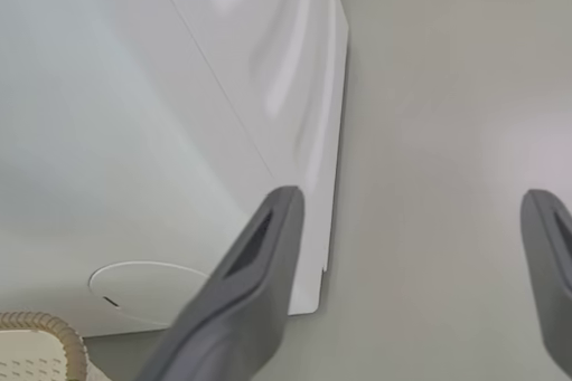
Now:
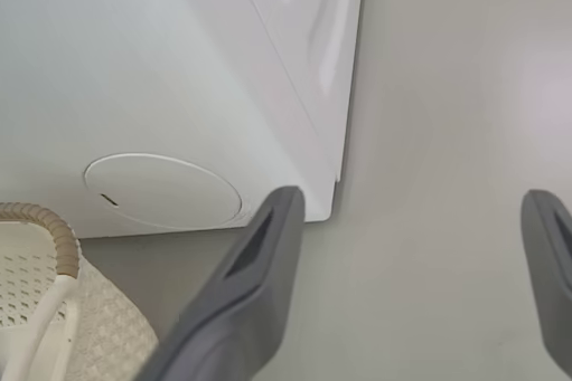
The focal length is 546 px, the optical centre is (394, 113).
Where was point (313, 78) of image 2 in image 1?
[299, 180]
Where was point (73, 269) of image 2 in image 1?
[82, 375]
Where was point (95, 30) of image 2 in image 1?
[107, 160]
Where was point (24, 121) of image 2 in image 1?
[37, 235]
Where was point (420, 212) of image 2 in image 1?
[401, 301]
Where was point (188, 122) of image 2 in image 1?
[186, 232]
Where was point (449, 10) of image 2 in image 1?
[424, 104]
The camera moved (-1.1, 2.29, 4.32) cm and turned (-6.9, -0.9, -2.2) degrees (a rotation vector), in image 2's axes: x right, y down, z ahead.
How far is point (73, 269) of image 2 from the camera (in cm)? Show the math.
Match in image 1: (82, 375)
Lens distortion: too large to triangulate
Estimated depth ≈ 28.2 cm
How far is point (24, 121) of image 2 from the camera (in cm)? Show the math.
Match in image 1: (37, 235)
Lens distortion: too large to triangulate
Estimated depth ≈ 30.6 cm
